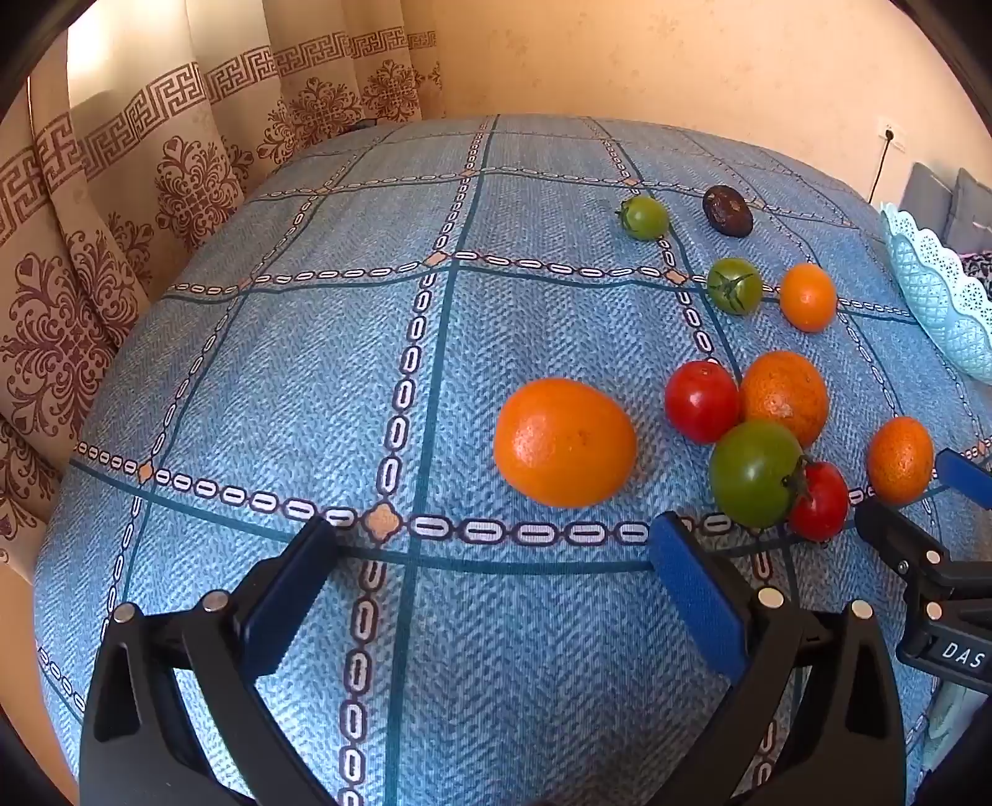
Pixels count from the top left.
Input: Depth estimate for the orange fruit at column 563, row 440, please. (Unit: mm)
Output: Around 98 millimetres.
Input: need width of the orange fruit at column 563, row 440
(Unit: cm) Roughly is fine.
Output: The orange fruit at column 563, row 440: about 4 centimetres.
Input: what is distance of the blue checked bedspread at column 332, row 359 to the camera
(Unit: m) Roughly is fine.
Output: Depth: 0.15 metres.
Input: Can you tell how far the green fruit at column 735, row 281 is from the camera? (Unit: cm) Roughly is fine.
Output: It's roughly 15 centimetres from the lens.
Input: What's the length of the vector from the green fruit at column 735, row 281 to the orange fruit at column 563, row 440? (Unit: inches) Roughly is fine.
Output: It comes to 5 inches.
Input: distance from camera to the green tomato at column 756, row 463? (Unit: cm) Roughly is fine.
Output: Maybe 9 centimetres.
